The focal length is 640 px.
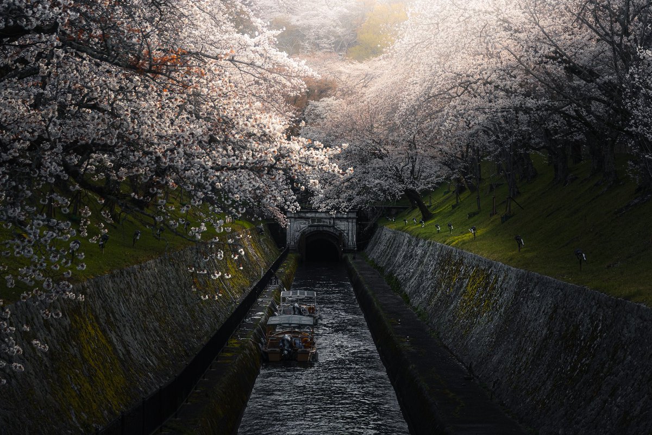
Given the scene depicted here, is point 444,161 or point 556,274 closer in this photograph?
point 556,274

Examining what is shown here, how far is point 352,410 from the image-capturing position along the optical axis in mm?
23719

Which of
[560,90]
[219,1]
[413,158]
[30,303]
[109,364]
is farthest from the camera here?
[413,158]

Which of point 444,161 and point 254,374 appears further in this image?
point 444,161

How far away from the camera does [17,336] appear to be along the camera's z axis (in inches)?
503

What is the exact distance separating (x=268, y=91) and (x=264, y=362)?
21.0m

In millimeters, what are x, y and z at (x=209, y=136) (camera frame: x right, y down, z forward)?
(-2612, -1808, 14289)

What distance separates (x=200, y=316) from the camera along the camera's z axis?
27031 mm

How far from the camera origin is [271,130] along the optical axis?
47.2 ft

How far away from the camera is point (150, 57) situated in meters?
12.3

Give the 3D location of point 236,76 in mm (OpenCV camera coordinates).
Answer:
(-2645, -4131, 18750)

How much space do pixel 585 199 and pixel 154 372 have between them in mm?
19442

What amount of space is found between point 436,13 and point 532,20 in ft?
20.1

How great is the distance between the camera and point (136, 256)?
23.1m

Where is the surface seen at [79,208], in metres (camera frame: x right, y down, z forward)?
(-10.01, -0.36, 25.84)

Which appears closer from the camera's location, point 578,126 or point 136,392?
point 136,392

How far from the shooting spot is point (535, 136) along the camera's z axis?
1521 inches

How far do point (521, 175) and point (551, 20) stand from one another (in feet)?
73.4

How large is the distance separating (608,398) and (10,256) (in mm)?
14085

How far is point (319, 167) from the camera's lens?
578 inches

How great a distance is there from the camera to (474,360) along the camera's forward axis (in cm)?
2206

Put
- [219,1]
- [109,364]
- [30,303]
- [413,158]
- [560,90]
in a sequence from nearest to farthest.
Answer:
[30,303]
[109,364]
[560,90]
[219,1]
[413,158]

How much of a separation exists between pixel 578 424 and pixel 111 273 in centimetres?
1315
